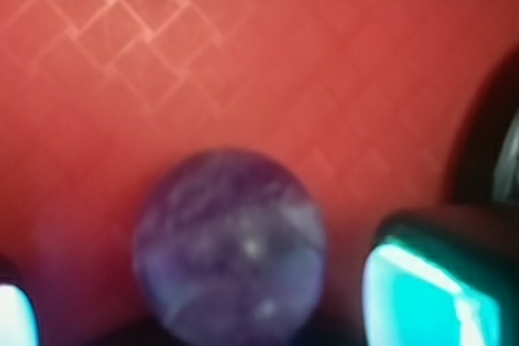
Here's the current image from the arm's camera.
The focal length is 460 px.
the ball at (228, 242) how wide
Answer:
1.0 inches
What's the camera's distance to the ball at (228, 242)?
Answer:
2.0 inches
